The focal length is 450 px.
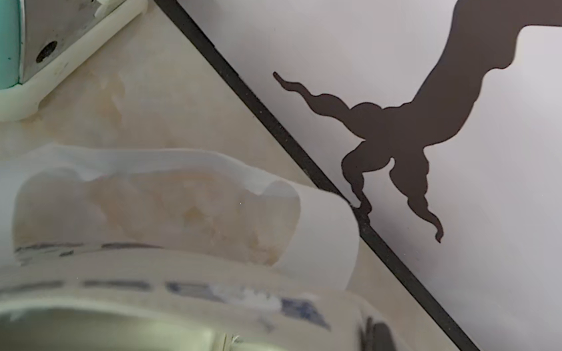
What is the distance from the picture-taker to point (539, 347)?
1.651 feet

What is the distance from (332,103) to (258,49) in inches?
4.00

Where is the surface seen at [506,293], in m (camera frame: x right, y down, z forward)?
(0.250, 0.120, 0.487)

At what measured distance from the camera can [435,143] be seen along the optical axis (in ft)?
1.41

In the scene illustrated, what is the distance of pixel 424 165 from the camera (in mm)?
454

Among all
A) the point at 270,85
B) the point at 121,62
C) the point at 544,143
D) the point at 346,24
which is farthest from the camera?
the point at 270,85

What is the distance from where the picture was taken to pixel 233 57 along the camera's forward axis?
1.729ft

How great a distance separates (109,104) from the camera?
0.43 meters

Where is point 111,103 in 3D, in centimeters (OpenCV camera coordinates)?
(-14.9, -6.5, 43.6)

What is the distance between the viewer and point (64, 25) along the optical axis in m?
0.35

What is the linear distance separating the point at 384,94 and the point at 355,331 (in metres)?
0.37

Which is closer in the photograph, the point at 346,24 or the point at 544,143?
the point at 544,143

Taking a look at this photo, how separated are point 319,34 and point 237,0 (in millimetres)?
102

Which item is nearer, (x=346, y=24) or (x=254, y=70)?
(x=346, y=24)

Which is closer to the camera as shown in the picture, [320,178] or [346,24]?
[346,24]

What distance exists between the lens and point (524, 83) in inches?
13.21

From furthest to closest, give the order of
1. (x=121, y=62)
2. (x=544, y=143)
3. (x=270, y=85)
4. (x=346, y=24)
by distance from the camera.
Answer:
(x=270, y=85) > (x=121, y=62) > (x=346, y=24) > (x=544, y=143)

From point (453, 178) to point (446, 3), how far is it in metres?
0.17

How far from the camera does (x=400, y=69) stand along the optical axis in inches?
15.84

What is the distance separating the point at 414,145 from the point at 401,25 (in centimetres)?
12.3

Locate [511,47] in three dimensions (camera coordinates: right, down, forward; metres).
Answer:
(0.185, -0.095, 0.325)

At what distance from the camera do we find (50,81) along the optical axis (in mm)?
385

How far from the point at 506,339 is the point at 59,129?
1.684 feet
